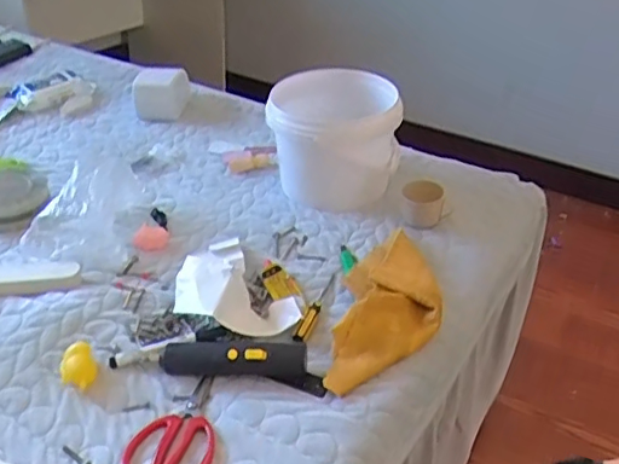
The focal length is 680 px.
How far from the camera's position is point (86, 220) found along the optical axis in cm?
92.6

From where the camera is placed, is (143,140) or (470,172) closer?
(470,172)

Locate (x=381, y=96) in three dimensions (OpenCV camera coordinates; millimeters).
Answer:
(110, -208, 1034)

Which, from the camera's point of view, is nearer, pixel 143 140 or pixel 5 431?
pixel 5 431

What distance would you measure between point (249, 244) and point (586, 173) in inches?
53.65

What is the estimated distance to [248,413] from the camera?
0.701 meters

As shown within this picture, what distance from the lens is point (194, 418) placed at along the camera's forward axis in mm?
689

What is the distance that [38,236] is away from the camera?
36.36 inches

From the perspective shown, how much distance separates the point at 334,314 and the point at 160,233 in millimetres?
287

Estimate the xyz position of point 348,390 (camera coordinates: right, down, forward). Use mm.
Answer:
(42, 168, 715)

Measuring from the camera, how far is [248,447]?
66.6cm

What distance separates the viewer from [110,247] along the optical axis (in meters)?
0.918

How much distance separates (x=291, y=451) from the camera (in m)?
0.659

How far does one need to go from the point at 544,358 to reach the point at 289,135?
750mm

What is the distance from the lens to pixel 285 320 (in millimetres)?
803

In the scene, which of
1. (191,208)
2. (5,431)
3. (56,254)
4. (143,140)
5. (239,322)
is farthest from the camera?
(143,140)

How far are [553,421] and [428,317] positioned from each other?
628 mm

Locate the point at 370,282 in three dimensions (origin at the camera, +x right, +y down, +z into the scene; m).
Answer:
(0.076, 0.062, 0.838)

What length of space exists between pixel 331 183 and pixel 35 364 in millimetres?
465

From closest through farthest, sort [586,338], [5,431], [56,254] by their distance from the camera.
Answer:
[5,431] < [56,254] < [586,338]

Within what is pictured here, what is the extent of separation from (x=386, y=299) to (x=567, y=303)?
89.5 centimetres

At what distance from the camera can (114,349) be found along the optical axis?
0.781m

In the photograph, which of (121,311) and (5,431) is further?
(121,311)
